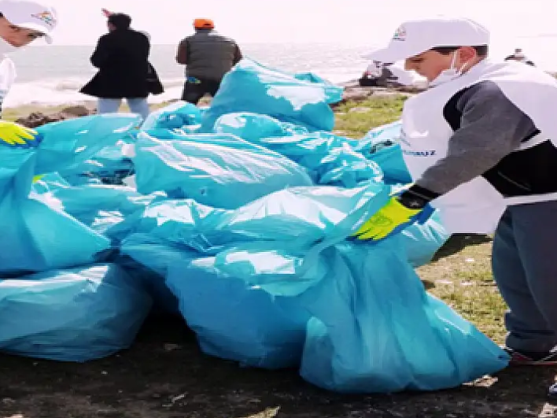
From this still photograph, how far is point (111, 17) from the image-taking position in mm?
5802

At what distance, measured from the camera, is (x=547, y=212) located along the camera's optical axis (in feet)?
7.60

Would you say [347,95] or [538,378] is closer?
[538,378]

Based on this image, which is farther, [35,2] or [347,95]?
[347,95]

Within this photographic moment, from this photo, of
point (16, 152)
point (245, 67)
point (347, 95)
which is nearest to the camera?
point (16, 152)

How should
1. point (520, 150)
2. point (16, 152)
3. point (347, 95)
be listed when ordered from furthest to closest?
point (347, 95) → point (16, 152) → point (520, 150)

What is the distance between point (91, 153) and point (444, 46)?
1.34 metres

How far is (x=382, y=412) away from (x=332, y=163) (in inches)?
61.4

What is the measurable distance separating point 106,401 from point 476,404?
0.98 meters

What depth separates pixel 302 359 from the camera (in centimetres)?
254

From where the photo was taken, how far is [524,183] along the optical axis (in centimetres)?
233

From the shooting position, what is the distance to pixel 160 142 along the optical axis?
11.4ft

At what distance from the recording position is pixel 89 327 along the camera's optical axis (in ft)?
8.85

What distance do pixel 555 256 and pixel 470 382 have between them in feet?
1.52

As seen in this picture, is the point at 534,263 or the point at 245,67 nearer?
the point at 534,263

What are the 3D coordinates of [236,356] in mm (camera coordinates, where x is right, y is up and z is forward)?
(-122, -426, 2658)

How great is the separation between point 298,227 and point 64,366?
802 millimetres

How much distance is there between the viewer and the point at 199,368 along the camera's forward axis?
2.69 meters

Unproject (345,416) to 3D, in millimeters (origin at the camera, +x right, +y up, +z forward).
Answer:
(172, -532, 2354)

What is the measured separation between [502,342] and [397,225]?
697 mm

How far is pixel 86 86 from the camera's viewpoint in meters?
5.64

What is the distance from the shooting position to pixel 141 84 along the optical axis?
18.8ft

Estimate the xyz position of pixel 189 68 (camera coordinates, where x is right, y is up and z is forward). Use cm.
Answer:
(-66, 105, 685)
